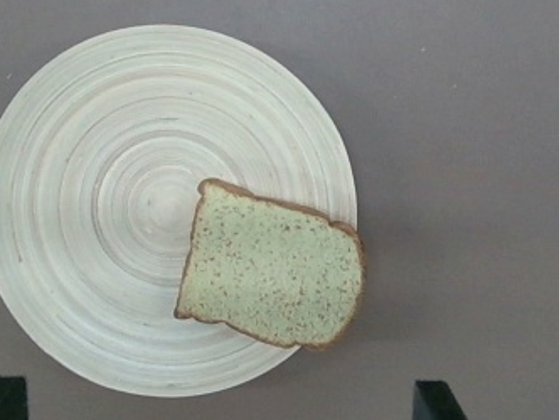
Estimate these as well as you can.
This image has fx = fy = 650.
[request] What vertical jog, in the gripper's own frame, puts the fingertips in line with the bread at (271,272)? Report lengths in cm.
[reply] down: 6.6 centimetres
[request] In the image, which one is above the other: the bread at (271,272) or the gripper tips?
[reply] the bread at (271,272)
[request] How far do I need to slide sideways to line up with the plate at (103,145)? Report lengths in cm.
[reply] left: 12.2 centimetres
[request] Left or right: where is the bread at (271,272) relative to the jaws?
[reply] right
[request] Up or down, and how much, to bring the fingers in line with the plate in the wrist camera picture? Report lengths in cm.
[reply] up: 3.0 centimetres
